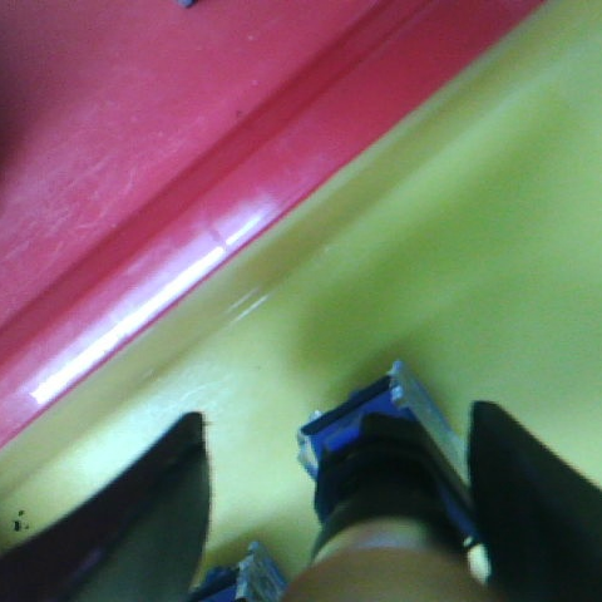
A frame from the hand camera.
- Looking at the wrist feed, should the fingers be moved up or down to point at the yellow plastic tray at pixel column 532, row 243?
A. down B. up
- B.
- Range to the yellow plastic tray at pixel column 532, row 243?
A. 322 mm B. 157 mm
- B.
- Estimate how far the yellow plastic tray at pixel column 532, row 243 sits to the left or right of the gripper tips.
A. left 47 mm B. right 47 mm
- B.
